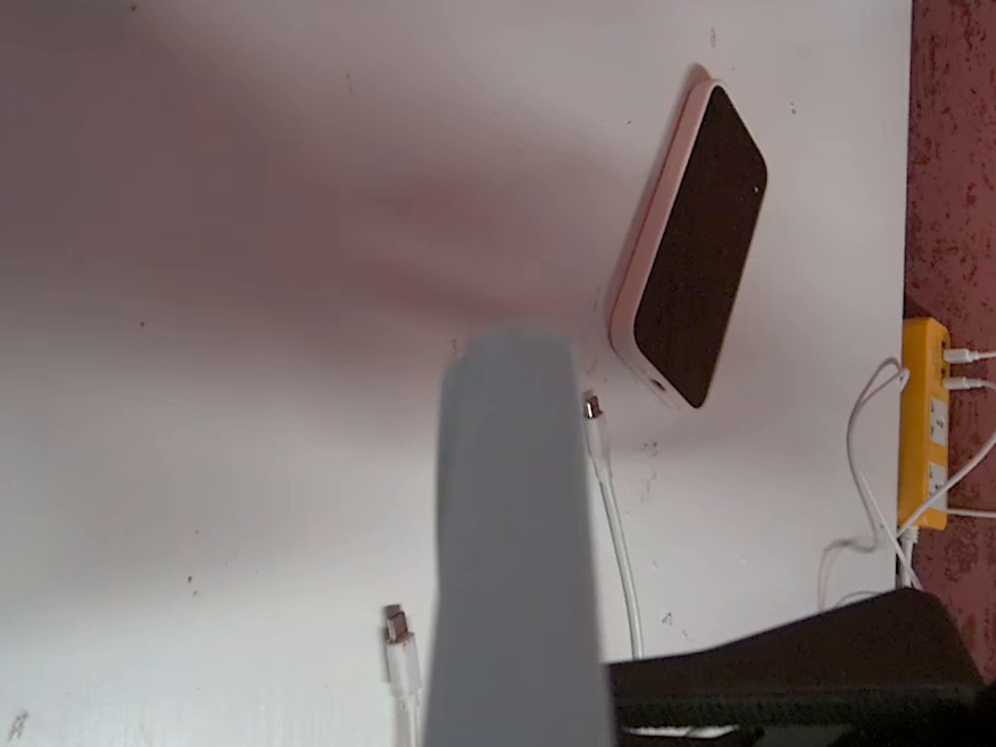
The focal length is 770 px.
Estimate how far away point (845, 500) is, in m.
0.532
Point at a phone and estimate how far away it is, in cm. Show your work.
Location: (685, 258)
Opposite edges: (650, 385), (731, 101)
Size in the image = sqrt((731 - 650)**2 + (385 - 101)**2) = 295 px
Actual size ~ 15.0 cm
Distance = focal length * actual size / size in the image = 770 * 15.0 / 295 = 39.2 cm
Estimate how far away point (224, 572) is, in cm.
21.5
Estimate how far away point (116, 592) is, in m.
0.196
